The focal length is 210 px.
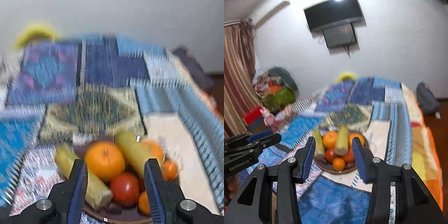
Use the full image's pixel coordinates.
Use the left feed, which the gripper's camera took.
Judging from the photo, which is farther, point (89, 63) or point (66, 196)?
point (89, 63)

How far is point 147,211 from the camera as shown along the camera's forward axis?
27.5cm

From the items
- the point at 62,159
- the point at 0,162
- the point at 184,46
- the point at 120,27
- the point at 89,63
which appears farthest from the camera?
the point at 184,46

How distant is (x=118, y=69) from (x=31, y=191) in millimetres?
448

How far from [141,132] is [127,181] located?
0.579 feet

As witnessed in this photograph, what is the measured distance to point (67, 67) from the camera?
0.614m

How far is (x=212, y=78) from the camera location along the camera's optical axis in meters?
2.018

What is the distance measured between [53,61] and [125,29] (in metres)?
1.027

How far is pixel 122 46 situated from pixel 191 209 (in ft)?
2.377

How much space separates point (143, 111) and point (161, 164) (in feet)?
0.663

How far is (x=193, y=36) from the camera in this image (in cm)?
168.9

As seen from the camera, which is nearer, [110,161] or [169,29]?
[110,161]

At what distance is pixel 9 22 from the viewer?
1221 mm

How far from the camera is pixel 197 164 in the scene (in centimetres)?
37.5

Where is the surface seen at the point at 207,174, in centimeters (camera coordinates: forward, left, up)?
(35.5, -17.8, -11.8)

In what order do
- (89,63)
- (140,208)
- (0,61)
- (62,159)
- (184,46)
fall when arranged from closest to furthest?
1. (140,208)
2. (62,159)
3. (89,63)
4. (0,61)
5. (184,46)

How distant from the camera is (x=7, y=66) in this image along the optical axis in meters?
0.646

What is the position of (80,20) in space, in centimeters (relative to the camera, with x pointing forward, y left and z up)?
(136.9, 22.2, 64.1)

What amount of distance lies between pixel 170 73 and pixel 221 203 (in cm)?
45.4

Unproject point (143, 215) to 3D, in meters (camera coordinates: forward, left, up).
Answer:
(0.283, -0.046, -0.153)

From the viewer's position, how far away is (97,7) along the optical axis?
134.7 cm

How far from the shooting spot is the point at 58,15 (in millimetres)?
1304

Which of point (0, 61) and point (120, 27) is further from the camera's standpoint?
point (120, 27)
